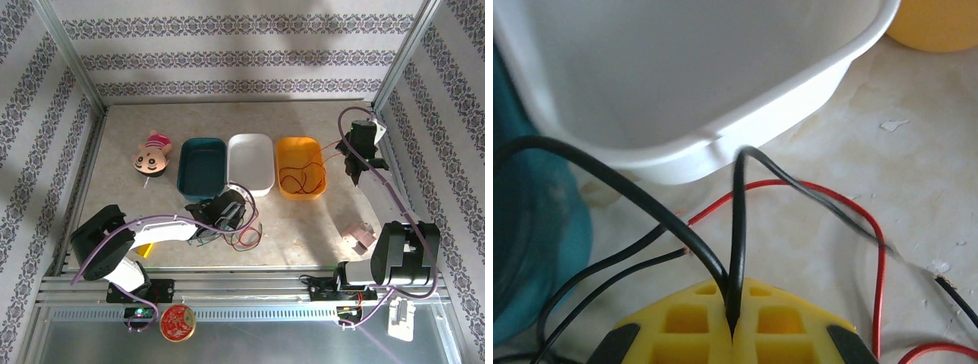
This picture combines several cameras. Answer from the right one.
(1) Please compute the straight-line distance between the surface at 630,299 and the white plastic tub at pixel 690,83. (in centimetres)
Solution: 12.8
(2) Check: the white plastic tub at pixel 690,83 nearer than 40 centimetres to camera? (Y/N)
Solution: Y
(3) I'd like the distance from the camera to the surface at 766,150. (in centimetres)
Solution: 16.9
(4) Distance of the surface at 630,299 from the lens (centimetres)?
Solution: 15.1
